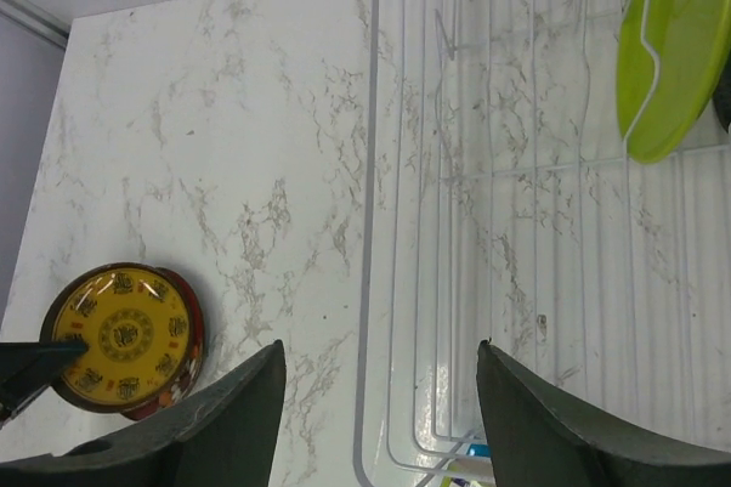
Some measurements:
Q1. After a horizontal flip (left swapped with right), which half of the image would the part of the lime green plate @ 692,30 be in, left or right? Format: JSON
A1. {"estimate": "left"}

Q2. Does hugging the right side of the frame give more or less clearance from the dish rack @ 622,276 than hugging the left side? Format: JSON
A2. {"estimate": "less"}

